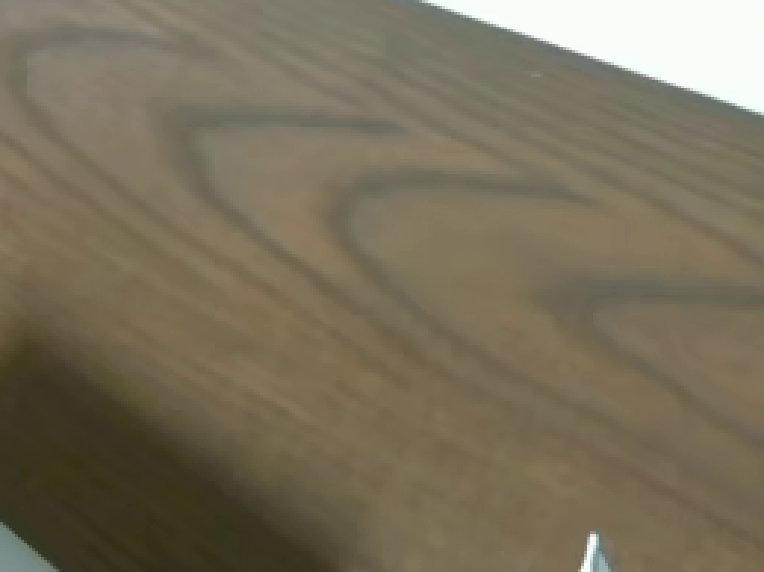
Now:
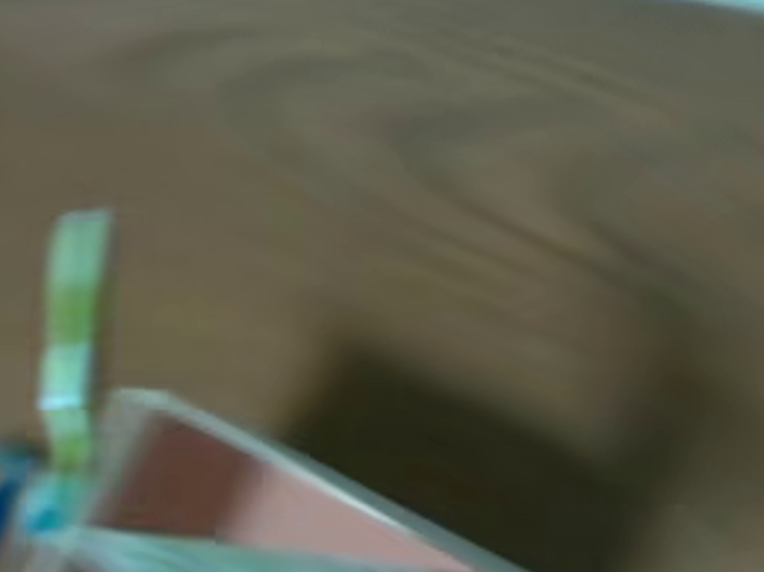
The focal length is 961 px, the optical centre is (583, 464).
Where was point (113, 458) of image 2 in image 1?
out of view
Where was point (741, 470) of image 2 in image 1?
[454, 568]
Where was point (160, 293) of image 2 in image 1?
out of view
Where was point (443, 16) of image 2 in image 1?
[264, 17]
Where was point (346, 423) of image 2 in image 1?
out of view
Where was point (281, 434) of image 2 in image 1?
out of view
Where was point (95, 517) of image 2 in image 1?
out of view
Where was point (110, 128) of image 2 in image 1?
out of view
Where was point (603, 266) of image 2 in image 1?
[356, 301]
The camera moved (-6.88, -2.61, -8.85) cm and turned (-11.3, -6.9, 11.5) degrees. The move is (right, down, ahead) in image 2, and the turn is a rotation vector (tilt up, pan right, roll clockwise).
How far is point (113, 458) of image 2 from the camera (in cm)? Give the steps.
Same point in image 1: out of view, so can't triangulate
Depth ≈ 38.4 cm
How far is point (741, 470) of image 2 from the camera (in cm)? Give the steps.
Same point in image 1: (454, 568)
Lens distortion: small
With the camera's turn undone = (454, 568) rotated by (11.3, 6.9, -11.5) degrees = (574, 391)
Shift in x = 574 - 741 = -167 px
Pixels from centre = 574 - 583 = -9 px
Depth = (focal length · move right - pixels from centre · move ahead) / shift = (961 · (-6.88) - (-9) · (-8.85)) / (-167) = (-6611.68 - 79.65) / (-167) = -6691.33 / (-167) = 40.1 cm
